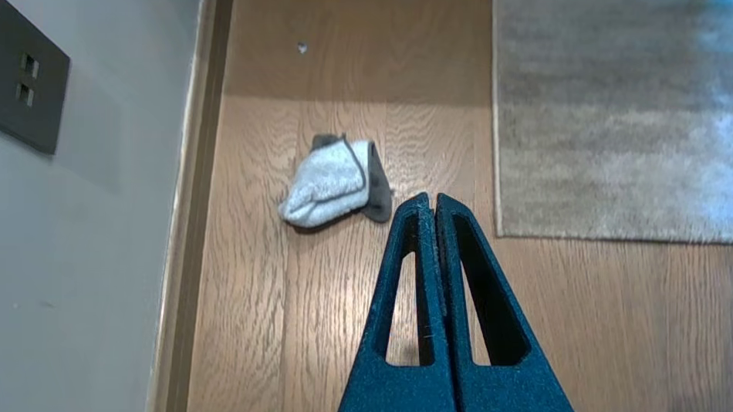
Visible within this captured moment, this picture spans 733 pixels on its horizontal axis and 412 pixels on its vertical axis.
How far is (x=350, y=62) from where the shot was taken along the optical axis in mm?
757

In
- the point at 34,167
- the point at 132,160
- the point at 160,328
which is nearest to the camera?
the point at 34,167

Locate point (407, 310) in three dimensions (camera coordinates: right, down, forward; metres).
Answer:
(0.053, 0.135, 0.642)

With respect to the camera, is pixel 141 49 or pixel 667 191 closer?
pixel 141 49

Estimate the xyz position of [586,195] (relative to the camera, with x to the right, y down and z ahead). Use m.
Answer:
(0.302, -0.014, 0.682)

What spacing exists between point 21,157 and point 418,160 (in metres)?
0.471

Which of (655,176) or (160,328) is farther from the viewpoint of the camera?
(655,176)

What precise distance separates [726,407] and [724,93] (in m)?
0.439

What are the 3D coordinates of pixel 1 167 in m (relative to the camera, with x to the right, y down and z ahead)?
(-0.244, -0.025, 0.349)

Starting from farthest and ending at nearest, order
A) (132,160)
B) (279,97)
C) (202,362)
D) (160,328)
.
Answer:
(279,97) → (202,362) → (160,328) → (132,160)

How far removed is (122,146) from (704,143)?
2.430 ft

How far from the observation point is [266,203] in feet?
2.310

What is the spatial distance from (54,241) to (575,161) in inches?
24.23

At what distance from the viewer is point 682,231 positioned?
26.17 inches

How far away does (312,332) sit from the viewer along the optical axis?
2.151ft

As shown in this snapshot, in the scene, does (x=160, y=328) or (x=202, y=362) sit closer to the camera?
(x=160, y=328)

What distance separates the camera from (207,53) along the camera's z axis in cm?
70.9

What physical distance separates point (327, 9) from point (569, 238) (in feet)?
1.602

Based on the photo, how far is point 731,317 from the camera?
2.102 ft

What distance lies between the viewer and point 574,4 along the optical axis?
760mm

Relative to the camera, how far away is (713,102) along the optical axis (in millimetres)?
714

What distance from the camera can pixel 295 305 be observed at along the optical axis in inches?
26.21

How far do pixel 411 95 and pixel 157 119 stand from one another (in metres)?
0.345
